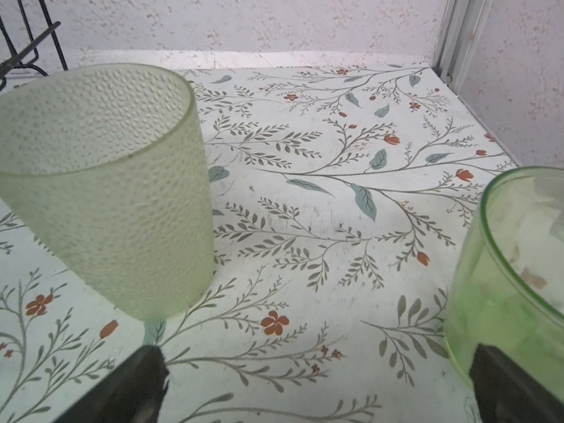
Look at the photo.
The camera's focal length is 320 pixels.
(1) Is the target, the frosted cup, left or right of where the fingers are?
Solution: It's left for the frosted cup.
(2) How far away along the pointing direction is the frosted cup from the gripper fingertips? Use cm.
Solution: 3.5 cm or so.
